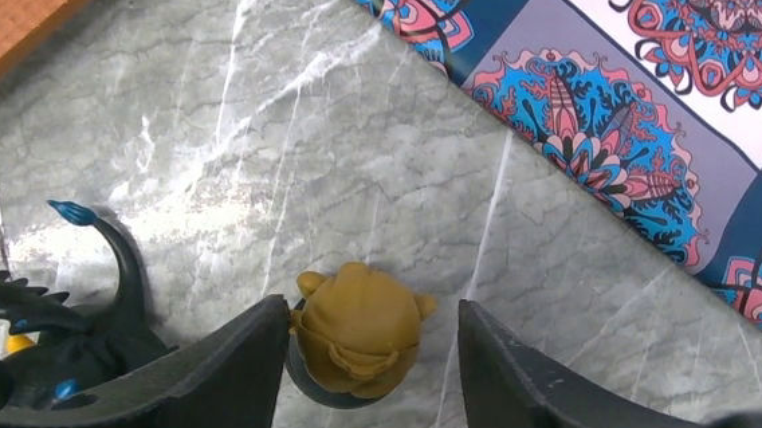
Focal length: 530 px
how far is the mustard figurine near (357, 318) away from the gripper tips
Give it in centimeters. Roughly 0.7 cm.
